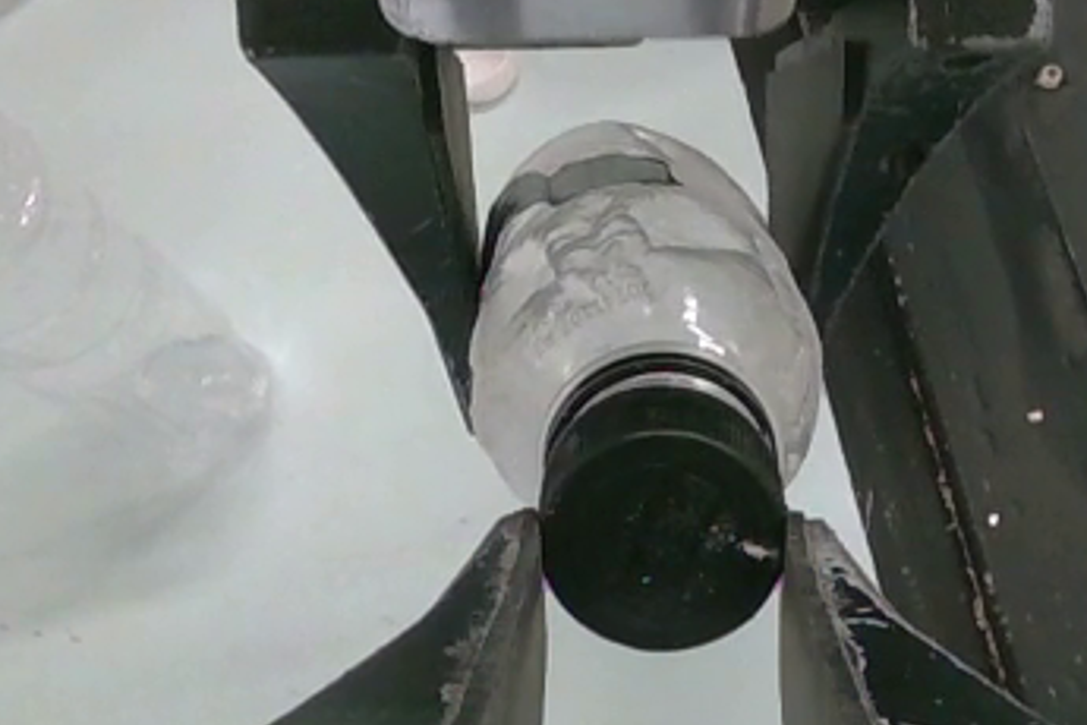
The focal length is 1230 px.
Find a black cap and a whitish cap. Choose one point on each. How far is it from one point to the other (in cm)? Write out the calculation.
Black cap: at (663, 537), depth ~ 14.9 cm
Whitish cap: at (493, 77), depth ~ 48.9 cm
Gap across the image ~ 16.3 cm
Depth gap = 48.9 - 14.9 = 34.0 cm
Straight-line distance = sqrt(gap across the image**2 + depth gap**2) = sqrt(16.3**2 + 34.0**2) = 37.7 cm
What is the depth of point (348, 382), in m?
0.458
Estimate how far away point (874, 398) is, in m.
0.424
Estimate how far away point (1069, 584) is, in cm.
38.7
